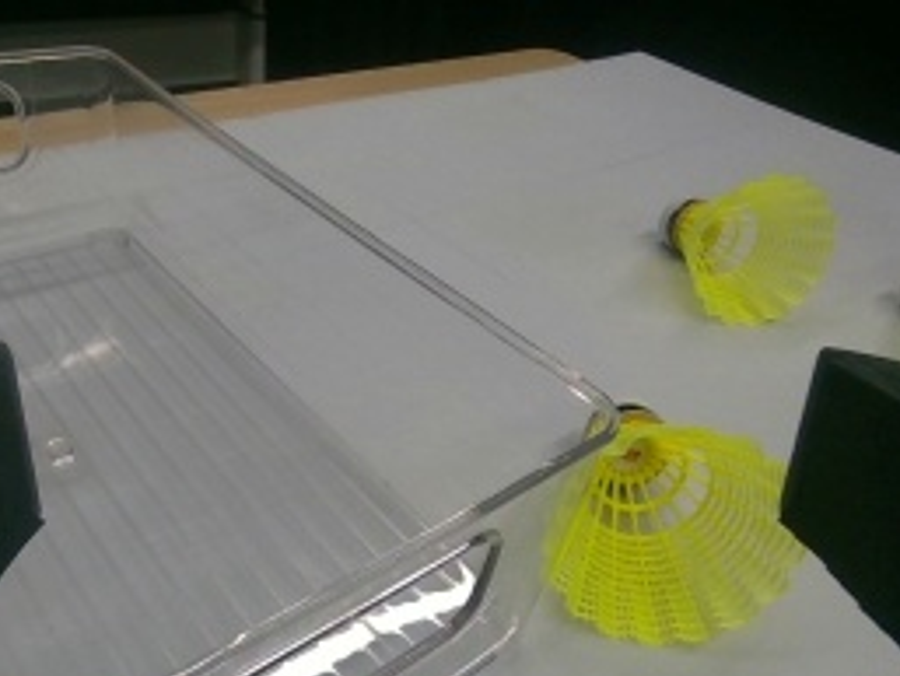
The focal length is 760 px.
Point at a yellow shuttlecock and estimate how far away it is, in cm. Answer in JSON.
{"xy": [751, 236], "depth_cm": 34.5}
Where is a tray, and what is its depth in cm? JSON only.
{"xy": [313, 439], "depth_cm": 25.2}
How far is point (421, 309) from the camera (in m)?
0.191
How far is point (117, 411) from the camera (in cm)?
25.2
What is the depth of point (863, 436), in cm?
7.8
